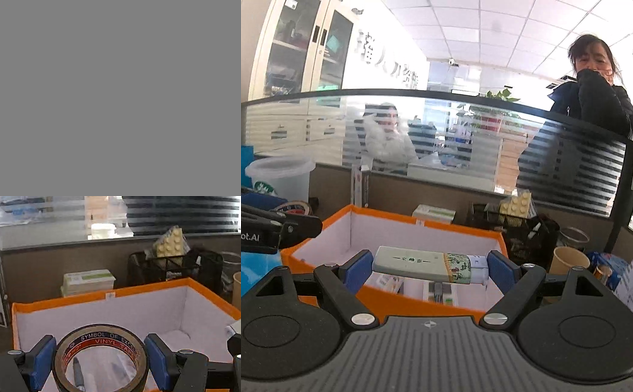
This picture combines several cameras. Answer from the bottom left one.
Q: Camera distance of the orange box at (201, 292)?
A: Around 41.5 cm.
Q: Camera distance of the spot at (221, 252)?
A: Around 64.9 cm.
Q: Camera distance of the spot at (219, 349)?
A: Around 38.9 cm.
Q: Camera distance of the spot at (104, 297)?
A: Around 39.2 cm.
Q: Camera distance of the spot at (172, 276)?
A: Around 49.7 cm.
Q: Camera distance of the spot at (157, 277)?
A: Around 49.3 cm.
